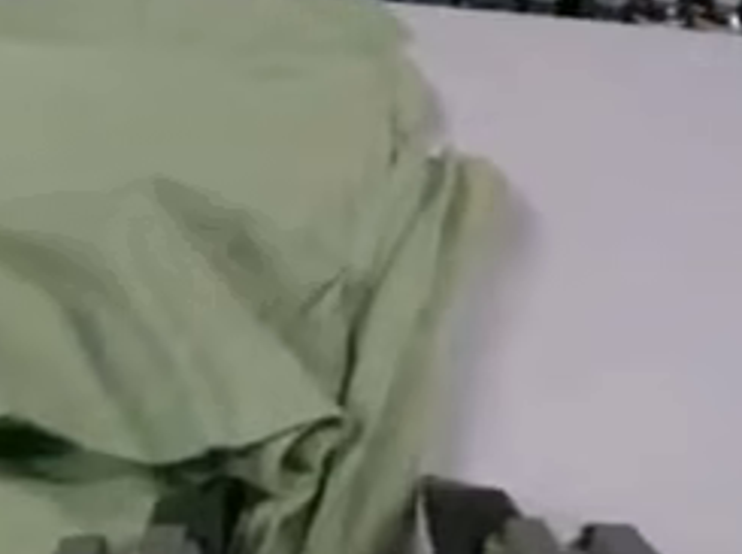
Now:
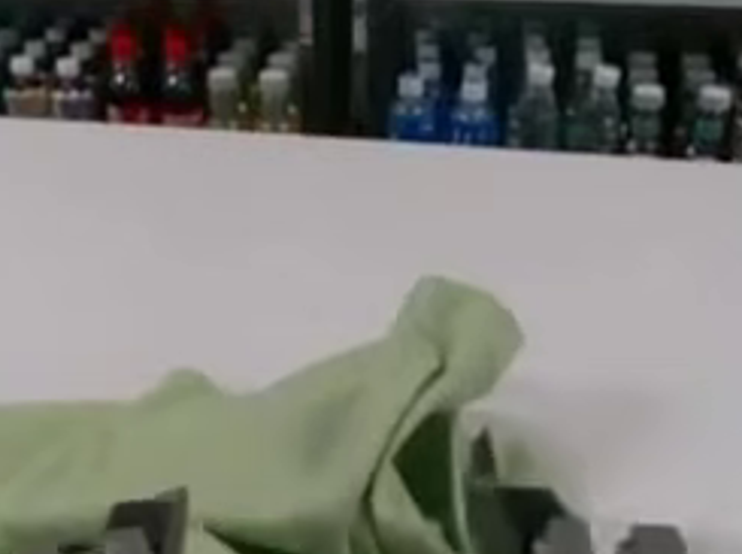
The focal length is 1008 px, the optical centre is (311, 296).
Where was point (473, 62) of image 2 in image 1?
out of view
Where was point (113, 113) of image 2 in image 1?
out of view
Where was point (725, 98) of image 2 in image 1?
out of view
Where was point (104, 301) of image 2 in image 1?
out of view
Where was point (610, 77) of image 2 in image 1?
out of view
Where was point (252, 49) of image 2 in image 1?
out of view
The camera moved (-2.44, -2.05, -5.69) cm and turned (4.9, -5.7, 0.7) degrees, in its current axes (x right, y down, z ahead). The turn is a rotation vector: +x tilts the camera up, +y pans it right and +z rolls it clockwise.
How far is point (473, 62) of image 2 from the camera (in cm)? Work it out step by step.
Match in image 1: out of view, so can't triangulate
Estimated depth: about 137.4 cm
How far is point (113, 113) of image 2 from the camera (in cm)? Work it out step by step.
Match in image 1: out of view, so can't triangulate
Estimated depth: about 139.0 cm
